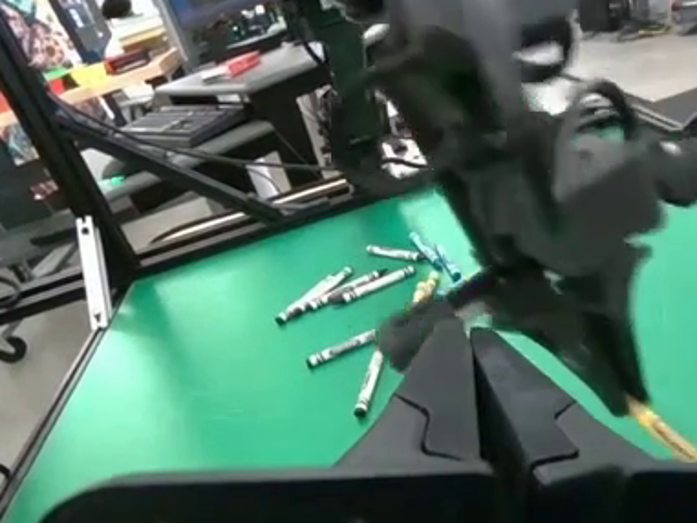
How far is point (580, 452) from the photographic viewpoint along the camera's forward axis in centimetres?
6.3

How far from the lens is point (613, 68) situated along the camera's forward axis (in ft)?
12.92

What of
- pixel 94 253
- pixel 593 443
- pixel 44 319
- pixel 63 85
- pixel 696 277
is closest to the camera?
pixel 593 443

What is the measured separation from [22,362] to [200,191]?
2458mm

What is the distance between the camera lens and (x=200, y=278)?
792mm

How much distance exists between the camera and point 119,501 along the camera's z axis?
0.122 ft

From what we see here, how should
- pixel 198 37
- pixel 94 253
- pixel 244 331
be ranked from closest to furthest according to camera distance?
pixel 244 331 < pixel 94 253 < pixel 198 37

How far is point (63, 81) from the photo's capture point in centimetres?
253.8

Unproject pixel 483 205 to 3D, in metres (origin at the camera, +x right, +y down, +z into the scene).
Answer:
(0.062, -0.025, 0.266)

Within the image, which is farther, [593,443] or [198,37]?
[198,37]

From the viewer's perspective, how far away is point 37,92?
73.8 cm

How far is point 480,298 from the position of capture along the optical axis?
0.28 meters

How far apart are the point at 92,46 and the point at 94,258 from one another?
11.128ft

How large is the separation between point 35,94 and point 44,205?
8.778ft

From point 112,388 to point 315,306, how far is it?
21.4cm

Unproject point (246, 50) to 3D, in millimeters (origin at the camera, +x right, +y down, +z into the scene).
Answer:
(-271, -570, 1635)

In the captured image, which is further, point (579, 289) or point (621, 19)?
point (621, 19)

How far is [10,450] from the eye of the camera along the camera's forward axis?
225.3 centimetres

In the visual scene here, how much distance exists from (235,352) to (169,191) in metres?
0.62

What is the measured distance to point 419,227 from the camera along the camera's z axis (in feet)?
2.35

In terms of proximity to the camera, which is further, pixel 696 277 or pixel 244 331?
pixel 244 331

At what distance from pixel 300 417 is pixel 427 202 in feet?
1.28

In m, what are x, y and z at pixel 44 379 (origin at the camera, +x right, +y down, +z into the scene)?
(-1.274, 0.499, 2.667)
